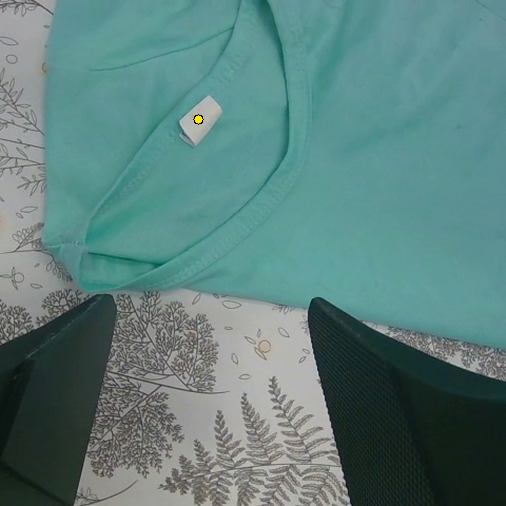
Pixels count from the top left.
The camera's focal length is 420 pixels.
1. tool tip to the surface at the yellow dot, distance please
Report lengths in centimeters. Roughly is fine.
14 cm
